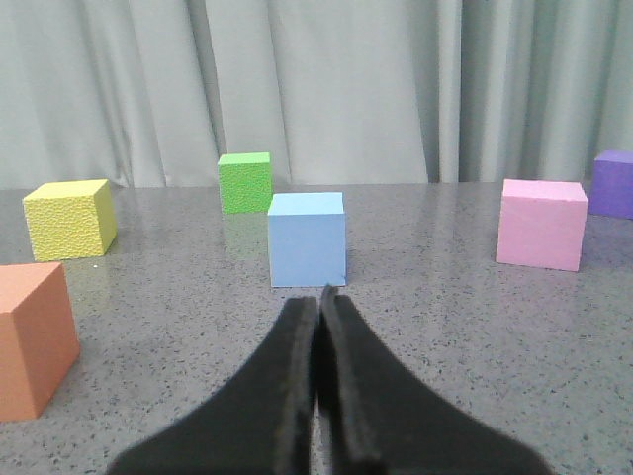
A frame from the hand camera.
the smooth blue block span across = 5.9 centimetres
